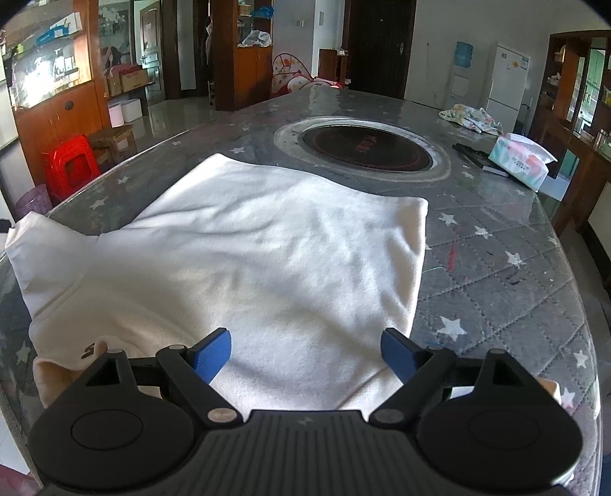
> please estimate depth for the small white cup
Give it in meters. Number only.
not found
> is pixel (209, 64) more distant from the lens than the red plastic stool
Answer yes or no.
yes
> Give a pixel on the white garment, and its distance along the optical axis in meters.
(244, 259), 0.227 meters
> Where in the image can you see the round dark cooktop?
(366, 148)
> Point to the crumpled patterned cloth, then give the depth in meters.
(471, 116), 0.704 meters
